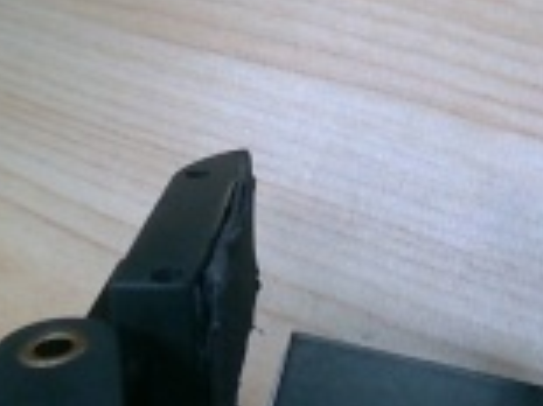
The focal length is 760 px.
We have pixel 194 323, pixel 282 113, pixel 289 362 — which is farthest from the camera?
pixel 282 113

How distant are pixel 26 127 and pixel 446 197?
8.3cm

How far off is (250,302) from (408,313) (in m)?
0.043

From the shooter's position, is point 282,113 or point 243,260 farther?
point 282,113

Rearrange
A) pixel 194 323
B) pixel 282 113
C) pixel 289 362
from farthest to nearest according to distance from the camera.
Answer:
pixel 282 113 > pixel 289 362 > pixel 194 323

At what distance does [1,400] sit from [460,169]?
0.096 meters

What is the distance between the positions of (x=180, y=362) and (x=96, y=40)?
10.5 cm

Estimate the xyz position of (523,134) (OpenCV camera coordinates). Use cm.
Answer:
(4.8, -1.3, 14.0)

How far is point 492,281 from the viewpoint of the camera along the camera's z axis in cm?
12.8

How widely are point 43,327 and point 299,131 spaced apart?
3.27 inches

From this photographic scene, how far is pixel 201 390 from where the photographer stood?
7.4cm

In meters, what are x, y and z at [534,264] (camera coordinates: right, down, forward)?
(0.046, 0.011, 0.129)

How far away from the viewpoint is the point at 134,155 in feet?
0.486

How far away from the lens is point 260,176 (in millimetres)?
143

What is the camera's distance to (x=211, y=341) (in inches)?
2.93

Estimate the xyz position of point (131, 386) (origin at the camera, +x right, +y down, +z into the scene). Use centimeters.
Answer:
(-1.3, 1.7, 7.4)

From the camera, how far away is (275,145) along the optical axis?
146 mm

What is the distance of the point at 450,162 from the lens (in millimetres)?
139

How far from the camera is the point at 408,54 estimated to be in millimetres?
151

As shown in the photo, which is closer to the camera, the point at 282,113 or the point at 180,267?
the point at 180,267

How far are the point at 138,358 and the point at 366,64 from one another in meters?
0.094

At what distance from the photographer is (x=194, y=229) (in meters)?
0.082
